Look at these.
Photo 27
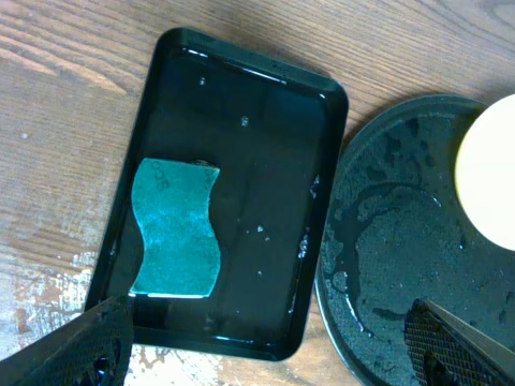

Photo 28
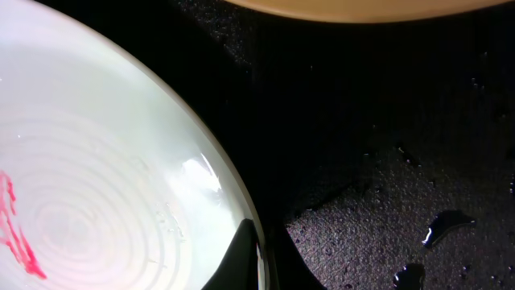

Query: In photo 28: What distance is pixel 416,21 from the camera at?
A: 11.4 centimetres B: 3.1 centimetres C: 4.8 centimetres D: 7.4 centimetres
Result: D
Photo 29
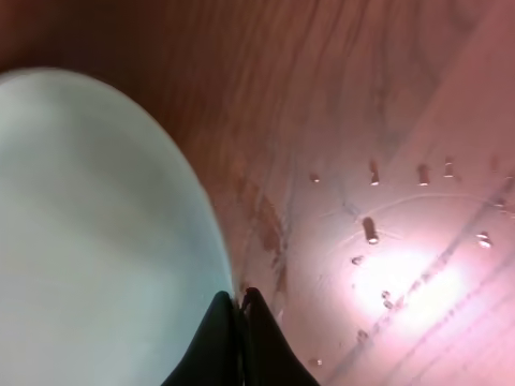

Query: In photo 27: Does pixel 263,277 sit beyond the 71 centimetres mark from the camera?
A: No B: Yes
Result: A
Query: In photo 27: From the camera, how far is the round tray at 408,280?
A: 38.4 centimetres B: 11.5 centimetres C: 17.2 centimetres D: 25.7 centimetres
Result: A
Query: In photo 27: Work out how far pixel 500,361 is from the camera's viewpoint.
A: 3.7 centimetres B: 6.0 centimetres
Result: B
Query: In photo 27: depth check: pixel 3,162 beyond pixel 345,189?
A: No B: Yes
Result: A
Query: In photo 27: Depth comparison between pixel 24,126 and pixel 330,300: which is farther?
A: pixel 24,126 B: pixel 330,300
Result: B
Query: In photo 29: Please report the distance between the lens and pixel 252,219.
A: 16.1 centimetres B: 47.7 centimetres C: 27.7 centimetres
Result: A
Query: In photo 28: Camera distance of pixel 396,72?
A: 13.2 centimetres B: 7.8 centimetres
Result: B
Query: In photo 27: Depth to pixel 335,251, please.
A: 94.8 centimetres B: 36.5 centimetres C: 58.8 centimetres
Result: B
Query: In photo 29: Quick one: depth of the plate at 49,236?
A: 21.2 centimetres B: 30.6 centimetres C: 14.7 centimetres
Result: C
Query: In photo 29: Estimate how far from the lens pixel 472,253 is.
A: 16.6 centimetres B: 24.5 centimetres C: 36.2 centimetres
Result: A
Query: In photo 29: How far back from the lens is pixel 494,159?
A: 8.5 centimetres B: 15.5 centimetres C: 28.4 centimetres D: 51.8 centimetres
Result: B
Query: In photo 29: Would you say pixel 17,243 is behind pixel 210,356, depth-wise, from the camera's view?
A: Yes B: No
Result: A
